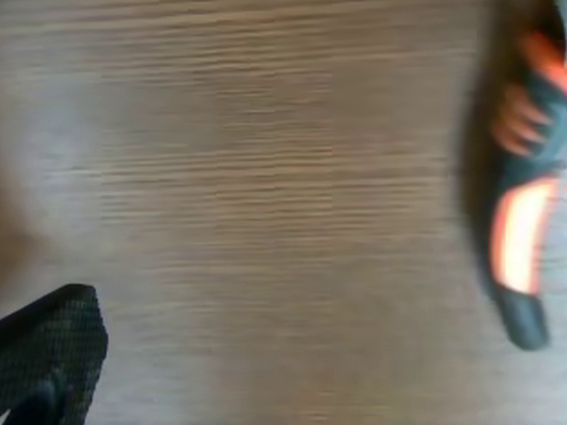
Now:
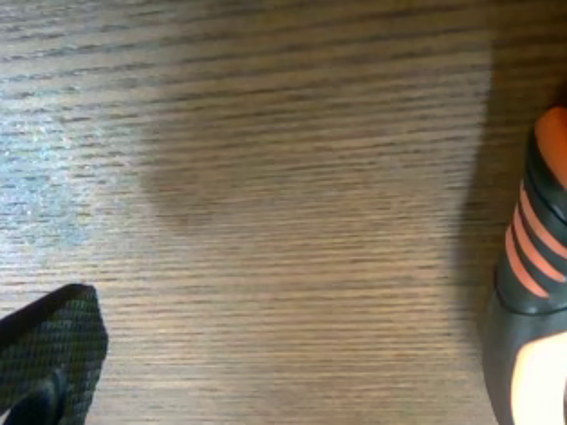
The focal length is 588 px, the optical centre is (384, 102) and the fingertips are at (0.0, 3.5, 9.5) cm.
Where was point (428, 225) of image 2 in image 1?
[442, 124]
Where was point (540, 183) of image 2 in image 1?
[524, 73]
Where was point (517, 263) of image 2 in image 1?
[506, 137]
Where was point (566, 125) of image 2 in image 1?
[536, 37]
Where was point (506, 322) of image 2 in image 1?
[496, 182]
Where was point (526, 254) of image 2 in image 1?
[513, 129]
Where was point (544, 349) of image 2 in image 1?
[523, 199]
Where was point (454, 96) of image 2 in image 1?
[465, 23]
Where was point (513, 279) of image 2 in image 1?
[503, 151]
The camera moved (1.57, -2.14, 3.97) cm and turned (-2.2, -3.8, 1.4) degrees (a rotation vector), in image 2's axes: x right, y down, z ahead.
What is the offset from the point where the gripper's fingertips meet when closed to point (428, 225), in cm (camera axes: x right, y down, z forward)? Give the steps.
Match in image 1: (442, 124)
Lens distortion: small
With the camera's turn undone = (442, 124) rotated by (2.2, 3.8, -1.4) degrees = (482, 100)
Shift in y = 100 - 225 = -125 px
Pixels from centre = 100 - 102 = -2 px
Depth = (focal length × move down - pixels from centre × move ahead) / shift = (588 × (-2.14) - (-2) × 3.97) / (-125) = (-1258.32 - (-7.94)) / (-125) = -1250.38 / (-125) = 10.0 cm
Right of the camera = (x - centre x) × depth / focal length = (428 - 384) × 10.0 / 588 = 0.7 cm
Down from the camera = (y - centre y) × depth / focal length = (225 - 102) × 10.0 / 588 = 2.1 cm
From the fingertips = (right, down, depth) - fingertips = (0.7, 2.1, 10.0) - (0.0, 3.5, 9.5) = (0.7, -1.4, 0.5) cm
Would the fingertips close on that exact spot? maybe
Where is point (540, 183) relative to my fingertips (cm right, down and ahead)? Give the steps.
Match in image 1: (524, 73)
Lens distortion: small
With the camera's turn undone = (524, 73) rotated by (2.2, 3.8, -1.4) degrees = (565, 46)
Shift in y = 46 - 183 = -137 px
Pixels from centre = 46 - 102 = -56 px
Depth = (focal length × move down - pixels from centre × move ahead) / shift = (588 × (-2.14) - (-56) × 3.97) / (-137) = (-1258.32 - (-222.32)) / (-137) = -1036 / (-137) = 7.6 cm
Right of the camera = (x - centre x) × depth / focal length = (540 - 384) × 7.6 / 588 = 2.0 cm
Down from the camera = (y - centre y) × depth / focal length = (183 - 102) × 7.6 / 588 = 1.0 cm
From the fingertips = (right, down, depth) - fingertips = (2.0, 1.0, 7.6) - (0.0, 3.5, 9.5) = (2.0, -2.5, -1.9) cm
Would the fingertips close on that exact spot? no
